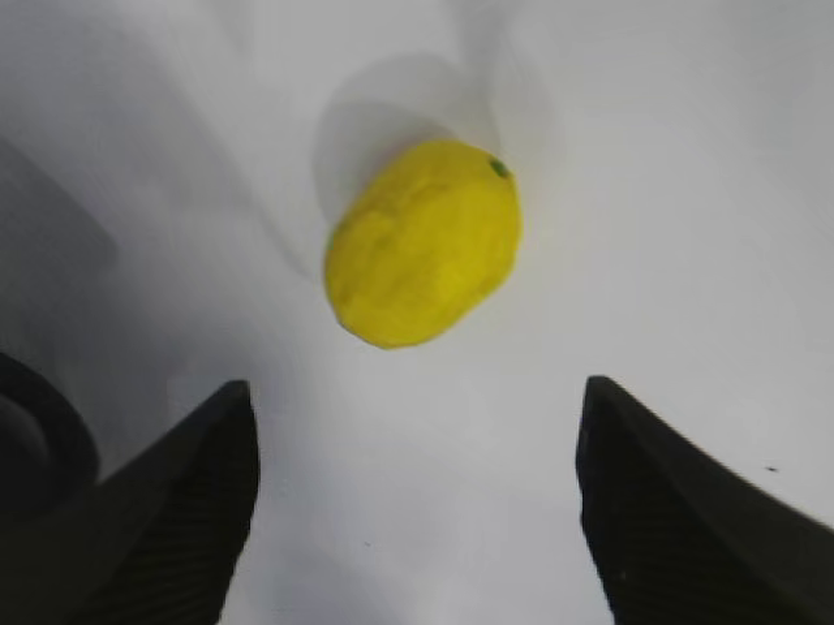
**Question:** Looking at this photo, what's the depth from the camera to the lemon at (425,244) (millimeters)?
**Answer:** 166 mm

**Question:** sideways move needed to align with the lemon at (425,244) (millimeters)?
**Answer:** Right by 4 mm

